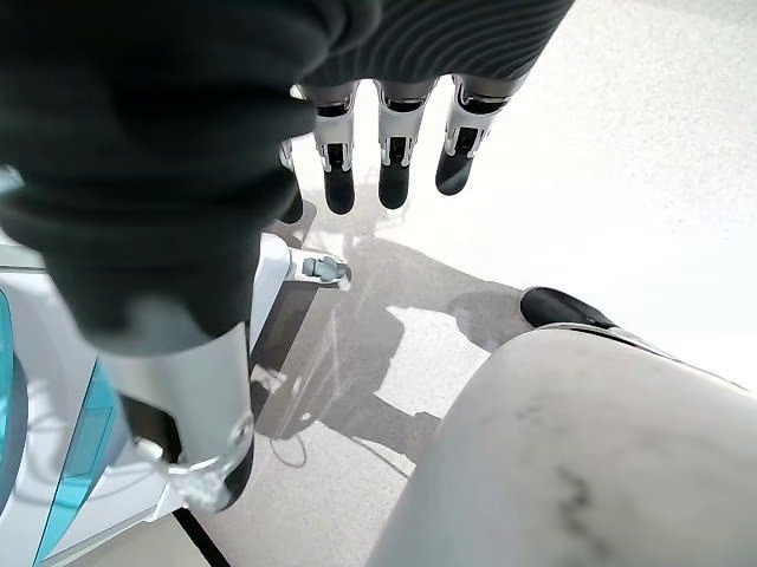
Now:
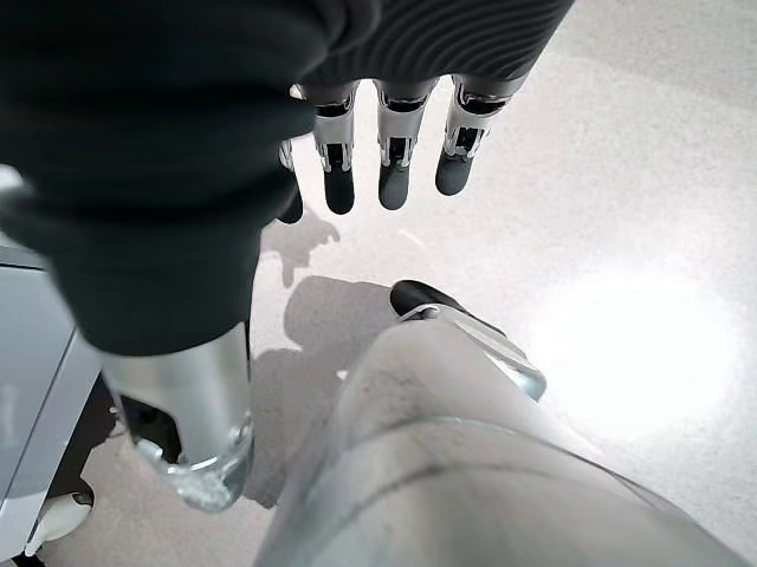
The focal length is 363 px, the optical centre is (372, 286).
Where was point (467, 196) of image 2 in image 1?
[613, 191]
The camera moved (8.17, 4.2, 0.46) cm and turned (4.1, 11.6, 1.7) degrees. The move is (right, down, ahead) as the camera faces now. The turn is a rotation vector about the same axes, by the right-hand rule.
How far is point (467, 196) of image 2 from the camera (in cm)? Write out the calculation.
Match in image 1: (613, 191)
Lens distortion: small
With the camera's turn undone = (613, 191) rotated by (-4.1, -11.6, -1.7) degrees = (514, 221)
Shift in x = 514 − 467 = 47 px
Pixels from centre = 514 − 372 = 142 px
Depth = (focal length × move right − pixels from centre × move ahead) ÷ shift = (363 × 8.17 − 142 × 0.46) ÷ 47 = (2965.71 − 65.32) ÷ 47 = 2900.39 ÷ 47 = 61.7 cm
